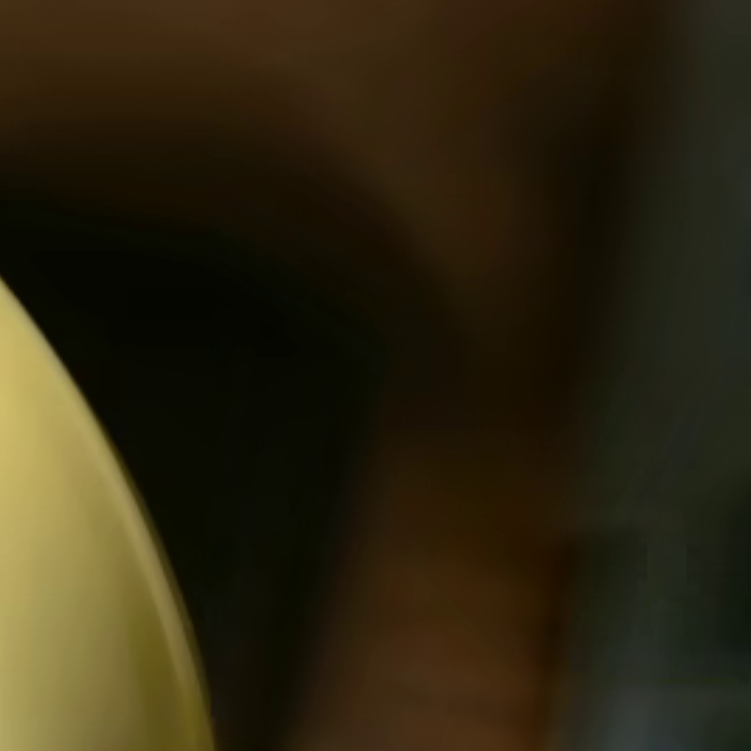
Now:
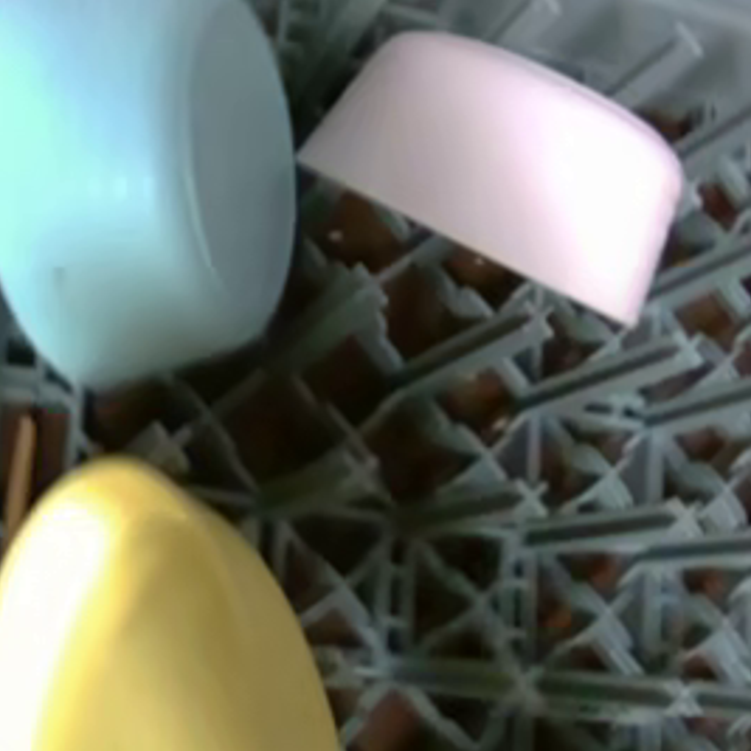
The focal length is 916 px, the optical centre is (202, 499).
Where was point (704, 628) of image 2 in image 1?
out of view
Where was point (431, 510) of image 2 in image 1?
out of view
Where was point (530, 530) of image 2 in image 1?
out of view
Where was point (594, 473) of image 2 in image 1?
out of view
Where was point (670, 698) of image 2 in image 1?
out of view
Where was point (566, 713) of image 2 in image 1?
out of view
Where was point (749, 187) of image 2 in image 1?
out of view
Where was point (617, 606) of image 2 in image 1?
out of view
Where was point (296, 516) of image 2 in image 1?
out of view
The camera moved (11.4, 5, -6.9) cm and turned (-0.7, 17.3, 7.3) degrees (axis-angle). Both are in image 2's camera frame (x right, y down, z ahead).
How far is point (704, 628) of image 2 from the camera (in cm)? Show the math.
Match in image 1: out of view, so can't triangulate
Depth: about 36.1 cm
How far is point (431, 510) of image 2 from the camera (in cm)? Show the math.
Match in image 1: out of view, so can't triangulate
Depth: about 33.7 cm
